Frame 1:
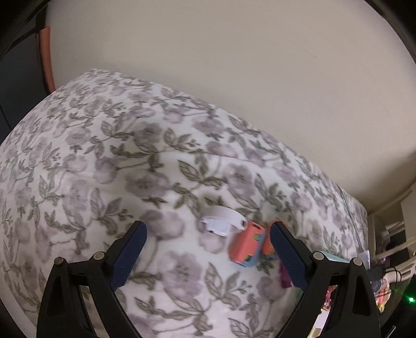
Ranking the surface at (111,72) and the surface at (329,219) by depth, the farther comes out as the surface at (111,72).
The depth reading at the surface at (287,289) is 20.8 centimetres.
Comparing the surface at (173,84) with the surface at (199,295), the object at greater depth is the surface at (173,84).
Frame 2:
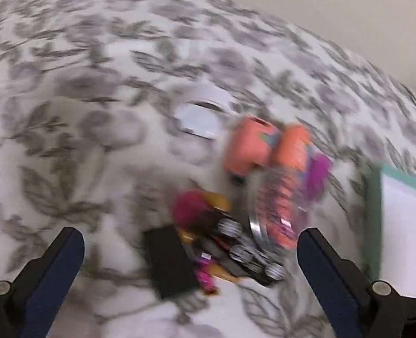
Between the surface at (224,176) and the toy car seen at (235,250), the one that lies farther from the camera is the surface at (224,176).
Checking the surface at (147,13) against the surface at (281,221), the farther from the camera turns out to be the surface at (147,13).
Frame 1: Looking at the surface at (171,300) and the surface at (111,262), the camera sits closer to the surface at (111,262).
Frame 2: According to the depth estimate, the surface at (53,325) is 16.3 centimetres from the camera.
